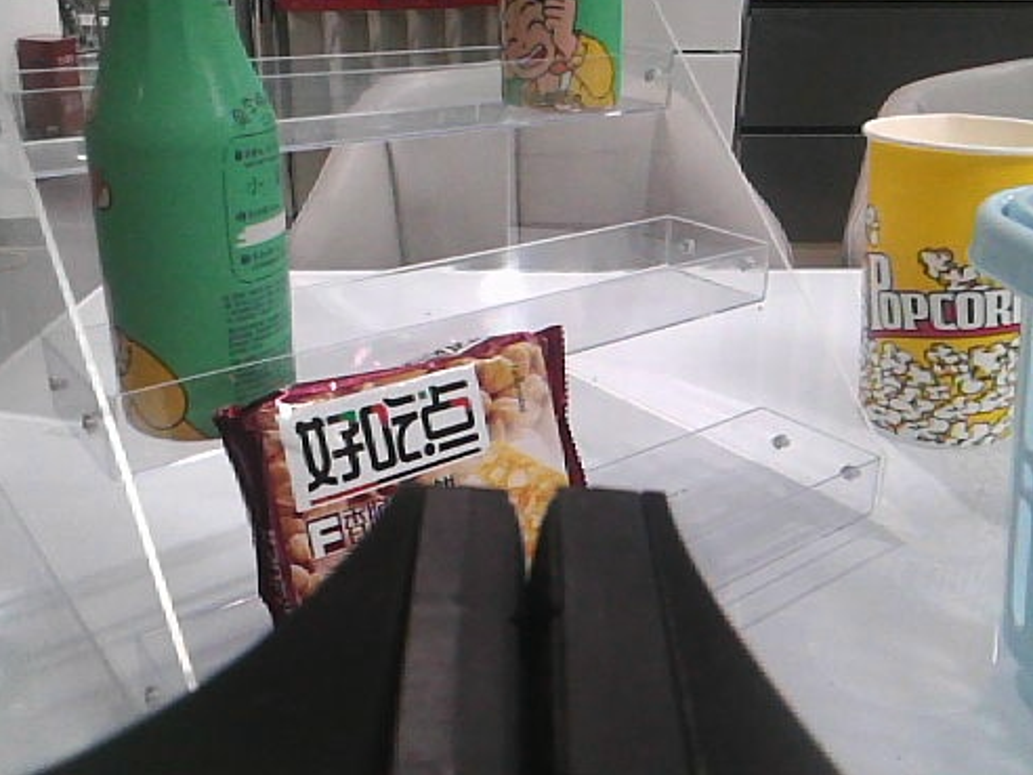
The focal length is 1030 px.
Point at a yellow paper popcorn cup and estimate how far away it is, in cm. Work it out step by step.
Pixel: (941, 267)
Endpoints: (960, 444), (981, 117)
Apparent span = √((981 − 960)² + (444 − 117)²) = 328 px
Real span ≈ 19.7 cm
Distance from the camera = focal length × real span ÷ apparent span = 1030 × 19.7 ÷ 328 = 61.9 cm
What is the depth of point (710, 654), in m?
0.085
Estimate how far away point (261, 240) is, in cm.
36.9
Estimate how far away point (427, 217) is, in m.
1.070
